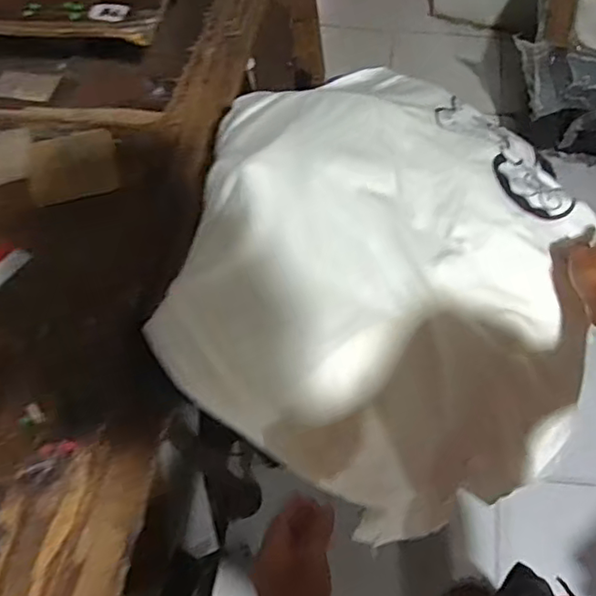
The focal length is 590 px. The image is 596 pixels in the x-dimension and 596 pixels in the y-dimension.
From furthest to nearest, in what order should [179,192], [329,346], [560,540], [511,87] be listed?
[511,87]
[560,540]
[179,192]
[329,346]

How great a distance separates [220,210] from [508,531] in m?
1.055

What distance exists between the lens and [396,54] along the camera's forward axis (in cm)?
231.5

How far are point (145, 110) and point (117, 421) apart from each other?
0.449 meters

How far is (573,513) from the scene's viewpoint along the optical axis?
132.3 cm

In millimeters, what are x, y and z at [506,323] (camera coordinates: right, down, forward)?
(237, 29, 625)

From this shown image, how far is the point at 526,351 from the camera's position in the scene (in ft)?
2.101

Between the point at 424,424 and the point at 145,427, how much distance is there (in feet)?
1.081

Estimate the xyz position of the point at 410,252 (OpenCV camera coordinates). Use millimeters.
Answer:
(132, -51, 648)

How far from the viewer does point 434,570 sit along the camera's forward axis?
1.324m

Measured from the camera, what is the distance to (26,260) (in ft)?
2.699

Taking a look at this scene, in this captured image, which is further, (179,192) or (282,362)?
(179,192)

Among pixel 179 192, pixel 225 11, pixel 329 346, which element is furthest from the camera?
pixel 225 11

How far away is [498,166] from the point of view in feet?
2.244

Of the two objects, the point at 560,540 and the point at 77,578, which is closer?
the point at 77,578

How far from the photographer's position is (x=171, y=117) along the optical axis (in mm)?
901

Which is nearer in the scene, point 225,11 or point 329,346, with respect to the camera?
point 329,346

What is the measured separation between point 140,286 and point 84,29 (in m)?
0.303

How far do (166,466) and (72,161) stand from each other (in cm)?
54.6

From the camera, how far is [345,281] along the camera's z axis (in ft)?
2.131

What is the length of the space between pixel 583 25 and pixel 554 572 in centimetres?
143.7

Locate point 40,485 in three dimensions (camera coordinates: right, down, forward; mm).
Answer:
(-256, 195, 691)

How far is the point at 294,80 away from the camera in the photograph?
1.928 meters
